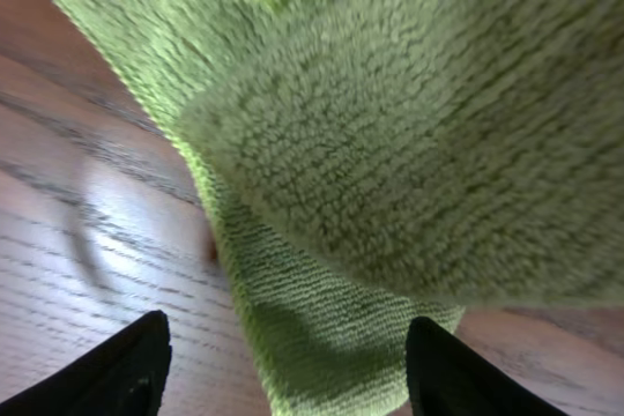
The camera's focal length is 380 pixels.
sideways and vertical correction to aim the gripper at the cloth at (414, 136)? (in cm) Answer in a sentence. Shift 2.6 cm right and 5.2 cm up.
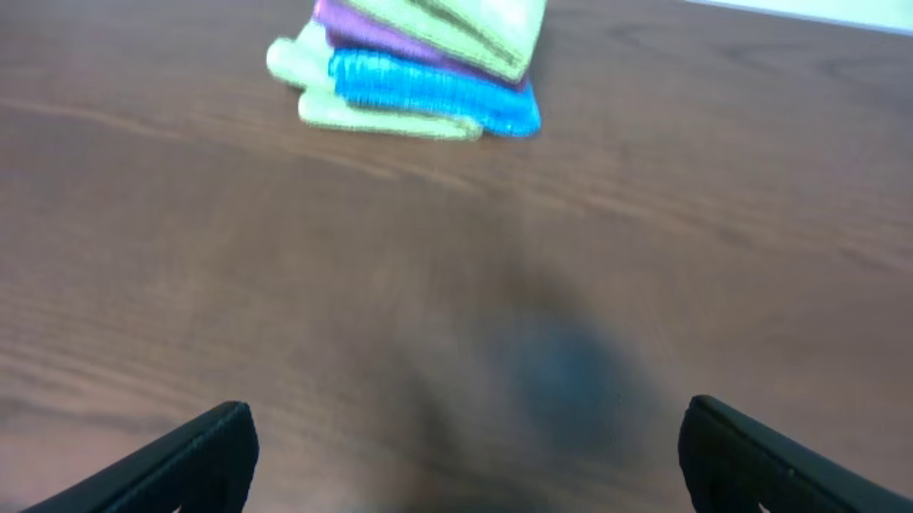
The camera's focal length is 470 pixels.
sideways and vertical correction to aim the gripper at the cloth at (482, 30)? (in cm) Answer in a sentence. Shift 1.5 cm right and 7.3 cm up.
